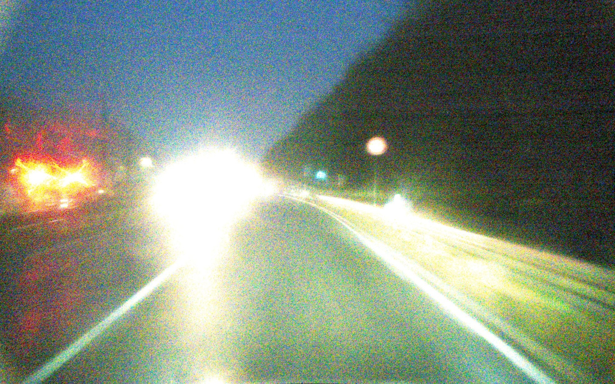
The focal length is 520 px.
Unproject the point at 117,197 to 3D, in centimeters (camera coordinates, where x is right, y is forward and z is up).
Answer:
(-1852, 4917, -78)

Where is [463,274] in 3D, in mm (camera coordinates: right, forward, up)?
(2286, 7808, -1227)

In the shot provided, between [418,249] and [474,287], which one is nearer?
[474,287]

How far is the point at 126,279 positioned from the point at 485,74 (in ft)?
36.6

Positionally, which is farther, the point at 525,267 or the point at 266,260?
the point at 266,260

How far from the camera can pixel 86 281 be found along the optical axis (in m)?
8.37

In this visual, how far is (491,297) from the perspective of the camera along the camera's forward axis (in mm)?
6649

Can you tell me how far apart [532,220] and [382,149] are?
8.04 m

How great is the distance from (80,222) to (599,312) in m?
20.5

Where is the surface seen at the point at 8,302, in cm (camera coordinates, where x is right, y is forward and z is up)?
(-405, 688, -144)

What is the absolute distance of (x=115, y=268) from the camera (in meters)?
9.42

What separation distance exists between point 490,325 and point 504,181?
49.6 ft

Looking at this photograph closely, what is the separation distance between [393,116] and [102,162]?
37504 millimetres

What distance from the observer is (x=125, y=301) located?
6.82 m

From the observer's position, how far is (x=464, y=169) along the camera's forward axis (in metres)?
23.0

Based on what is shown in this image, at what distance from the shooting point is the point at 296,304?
269 inches

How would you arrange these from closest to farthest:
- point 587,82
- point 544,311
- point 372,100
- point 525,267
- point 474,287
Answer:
point 544,311
point 525,267
point 474,287
point 587,82
point 372,100

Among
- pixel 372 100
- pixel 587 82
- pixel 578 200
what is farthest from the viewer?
pixel 372 100

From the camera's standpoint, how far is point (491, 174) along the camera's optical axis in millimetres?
21183

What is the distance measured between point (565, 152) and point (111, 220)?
17.9 m

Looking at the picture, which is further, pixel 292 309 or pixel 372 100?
pixel 372 100

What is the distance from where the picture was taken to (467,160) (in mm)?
22491

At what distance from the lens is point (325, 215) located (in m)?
19.4
